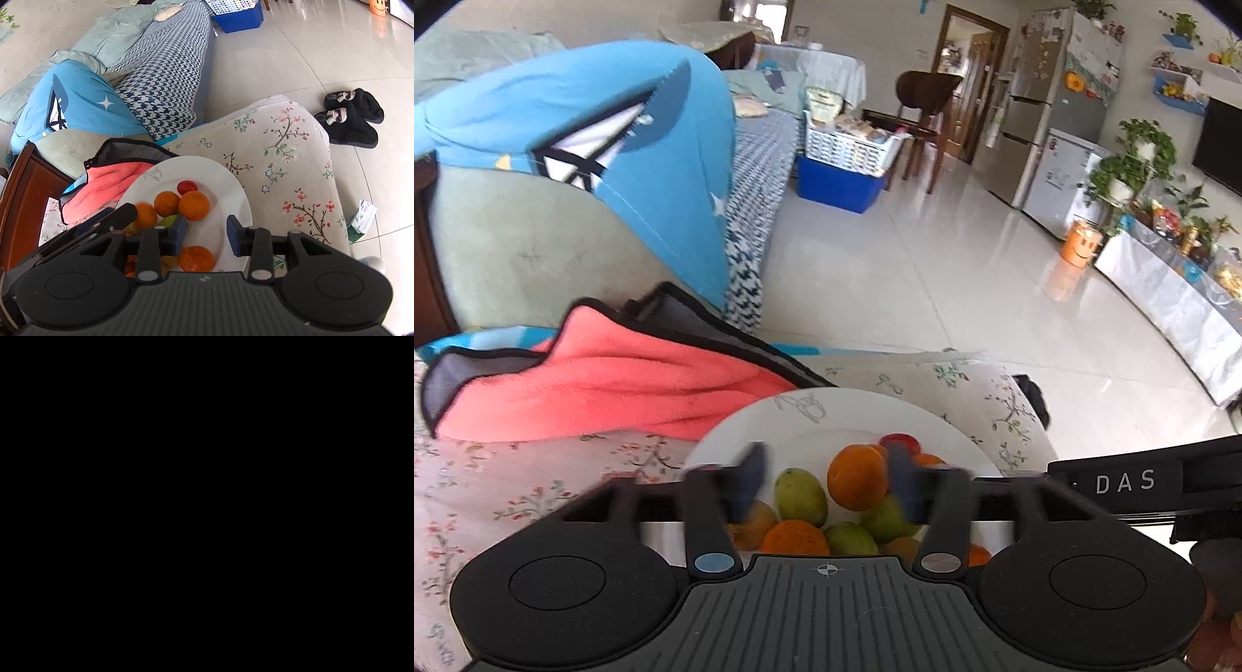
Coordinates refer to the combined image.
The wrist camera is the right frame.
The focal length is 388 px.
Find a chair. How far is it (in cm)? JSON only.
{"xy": [924, 103], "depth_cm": 196.4}
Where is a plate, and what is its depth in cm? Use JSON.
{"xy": [932, 424], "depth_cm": 25.9}
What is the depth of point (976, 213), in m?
2.113
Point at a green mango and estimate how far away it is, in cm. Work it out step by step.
Pixel: (801, 495)
Edges: (774, 491), (828, 501)
Apparent size = √((828 − 774)² + (501 − 491)²) = 55 px
Physical size ≈ 2.8 cm
Distance from the camera = focal length × physical size ÷ apparent size = 388 × 2.8 ÷ 55 = 19.8 cm
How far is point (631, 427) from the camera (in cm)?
22.2
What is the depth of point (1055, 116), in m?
2.005
